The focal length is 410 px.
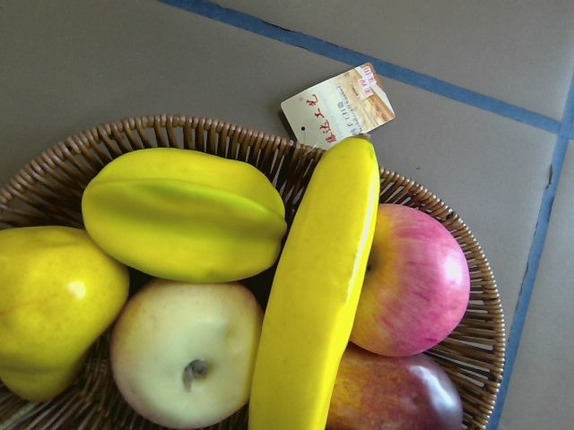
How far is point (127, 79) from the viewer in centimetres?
25.6

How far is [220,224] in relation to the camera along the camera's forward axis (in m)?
0.201

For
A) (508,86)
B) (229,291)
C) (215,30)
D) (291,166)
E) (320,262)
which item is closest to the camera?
(320,262)

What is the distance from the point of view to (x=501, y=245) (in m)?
0.311

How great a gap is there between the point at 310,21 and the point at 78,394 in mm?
276

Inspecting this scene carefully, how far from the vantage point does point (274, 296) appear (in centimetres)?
18.2

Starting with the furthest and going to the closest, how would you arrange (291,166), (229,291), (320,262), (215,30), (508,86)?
(508,86) > (215,30) > (291,166) > (229,291) > (320,262)

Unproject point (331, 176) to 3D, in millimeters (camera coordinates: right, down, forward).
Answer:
(20, -18, 195)

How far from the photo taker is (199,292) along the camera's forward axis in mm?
199

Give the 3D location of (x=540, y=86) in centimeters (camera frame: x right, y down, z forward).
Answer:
(19.0, -9.6, 31.1)

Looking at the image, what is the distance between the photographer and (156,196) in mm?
194

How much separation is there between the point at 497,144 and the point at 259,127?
0.177m

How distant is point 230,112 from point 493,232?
0.210 meters

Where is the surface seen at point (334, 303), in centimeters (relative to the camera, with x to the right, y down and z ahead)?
(2.0, 3.8, 17.6)

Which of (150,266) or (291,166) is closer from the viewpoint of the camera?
(150,266)

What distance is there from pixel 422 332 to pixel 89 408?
198 millimetres

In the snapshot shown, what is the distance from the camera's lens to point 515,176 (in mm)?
310

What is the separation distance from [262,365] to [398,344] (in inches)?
2.87

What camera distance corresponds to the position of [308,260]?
18.0cm

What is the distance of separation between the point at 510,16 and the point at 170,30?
243mm

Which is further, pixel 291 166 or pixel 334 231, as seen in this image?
pixel 291 166

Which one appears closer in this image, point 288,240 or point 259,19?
point 288,240

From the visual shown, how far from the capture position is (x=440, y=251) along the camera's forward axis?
8.16 inches
